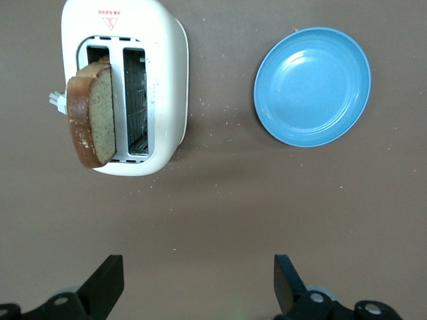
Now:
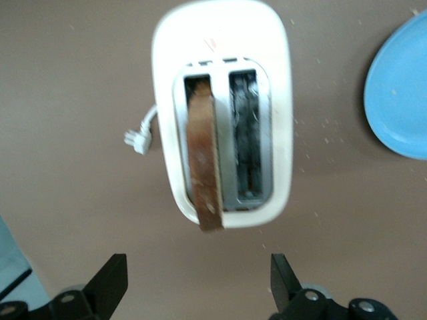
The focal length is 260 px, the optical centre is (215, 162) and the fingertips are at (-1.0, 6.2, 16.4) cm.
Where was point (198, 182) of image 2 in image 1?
[73, 120]
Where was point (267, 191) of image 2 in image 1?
[151, 148]
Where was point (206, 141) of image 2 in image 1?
[83, 92]
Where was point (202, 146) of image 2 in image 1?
[79, 95]
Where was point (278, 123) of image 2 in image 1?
[159, 92]
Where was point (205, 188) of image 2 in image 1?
[79, 126]
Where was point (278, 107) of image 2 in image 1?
[159, 80]
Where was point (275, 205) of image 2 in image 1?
[157, 159]
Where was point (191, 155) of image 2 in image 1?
[69, 100]
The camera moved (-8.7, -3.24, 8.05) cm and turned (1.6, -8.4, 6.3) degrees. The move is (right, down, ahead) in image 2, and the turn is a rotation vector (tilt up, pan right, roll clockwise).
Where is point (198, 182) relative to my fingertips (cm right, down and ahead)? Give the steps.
Match in image 1: (73, 120)
Lens distortion: small
Corrected for the turn = (73, 120) rotated by (-1.6, 8.4, -6.3) degrees = (116, 143)
Shift in x = 116 − 198 = -82 px
Pixels from centre = 116 − 215 = -99 px
Depth = (focal length × move right − pixels from centre × move ahead) / shift = (260 × (-8.7) − (-99) × 8.05) / (-82) = (-2262 − (-796.95)) / (-82) = -1465.05 / (-82) = 17.9 cm
Right of the camera = (x − centre x) × depth / focal length = (198 − 215) × 17.9 / 260 = -1.2 cm
Down from the camera = (y − centre y) × depth / focal length = (182 − 162) × 17.9 / 260 = 1.4 cm
From the fingertips = (right, down, depth) − fingertips = (-1.2, 1.4, 17.9) − (-1.0, 6.2, 16.4) = (-0.2, -4.8, 1.5) cm
Would closing now pinch that exact spot? no
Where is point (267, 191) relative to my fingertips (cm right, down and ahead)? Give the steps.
Match in image 1: (151, 148)
Lens distortion: small
Corrected for the turn = (151, 148) rotated by (-1.6, 8.4, -6.3) degrees = (190, 160)
Shift in x = 190 − 267 = -77 px
Pixels from centre = 190 − 215 = -25 px
Depth = (focal length × move right − pixels from centre × move ahead) / shift = (260 × (-8.7) − (-25) × 8.05) / (-77) = (-2262 − (-201.25)) / (-77) = -2060.75 / (-77) = 26.8 cm
Right of the camera = (x − centre x) × depth / focal length = (267 − 215) × 26.8 / 260 = 5.4 cm
Down from the camera = (y − centre y) × depth / focal length = (191 − 162) × 26.8 / 260 = 3.0 cm
From the fingertips = (right, down, depth) − fingertips = (5.4, 3.0, 26.8) − (-1.0, 6.2, 16.4) = (6.4, -3.2, 10.4) cm
Would closing now pinch that exact spot? no
